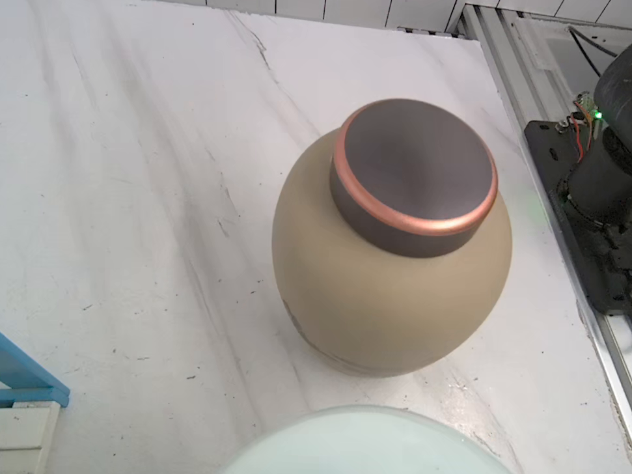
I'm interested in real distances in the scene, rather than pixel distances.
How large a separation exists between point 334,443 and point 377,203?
89 millimetres

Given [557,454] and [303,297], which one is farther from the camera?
[557,454]

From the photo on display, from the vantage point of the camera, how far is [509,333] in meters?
0.305

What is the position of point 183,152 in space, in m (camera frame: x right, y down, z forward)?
(-0.102, -0.061, 0.353)

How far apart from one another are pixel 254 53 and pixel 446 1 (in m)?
0.285

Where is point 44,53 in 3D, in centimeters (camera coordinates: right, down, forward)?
(-22.6, -14.3, 38.9)

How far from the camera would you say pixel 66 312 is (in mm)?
273

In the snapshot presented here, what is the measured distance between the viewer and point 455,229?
0.161 m

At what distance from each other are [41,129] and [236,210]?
159 mm

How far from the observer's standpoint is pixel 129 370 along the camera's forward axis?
25.9 cm

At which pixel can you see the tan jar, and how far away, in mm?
[390, 292], 175 mm

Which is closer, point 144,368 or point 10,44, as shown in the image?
point 144,368

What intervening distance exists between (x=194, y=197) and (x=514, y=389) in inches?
10.19

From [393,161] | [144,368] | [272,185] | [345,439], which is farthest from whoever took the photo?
[272,185]

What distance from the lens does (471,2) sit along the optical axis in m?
0.563

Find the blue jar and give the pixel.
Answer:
(370, 447)

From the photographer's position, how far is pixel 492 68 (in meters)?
0.481

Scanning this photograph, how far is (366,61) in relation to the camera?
0.448 meters

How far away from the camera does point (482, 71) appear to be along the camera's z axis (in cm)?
47.1
